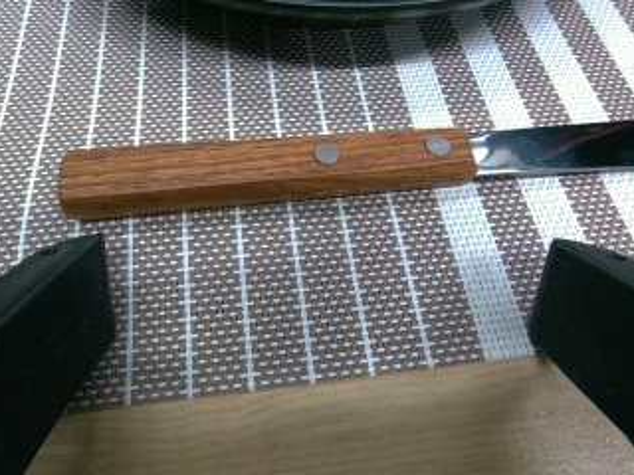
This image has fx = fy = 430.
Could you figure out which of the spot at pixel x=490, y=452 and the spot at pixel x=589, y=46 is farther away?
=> spot at pixel x=589, y=46
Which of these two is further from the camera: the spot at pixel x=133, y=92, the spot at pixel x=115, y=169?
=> spot at pixel x=133, y=92
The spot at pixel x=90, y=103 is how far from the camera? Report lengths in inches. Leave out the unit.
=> 4.6
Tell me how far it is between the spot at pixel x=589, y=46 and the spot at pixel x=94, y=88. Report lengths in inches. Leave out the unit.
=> 5.9
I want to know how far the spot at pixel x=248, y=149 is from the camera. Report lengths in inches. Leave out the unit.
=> 3.9
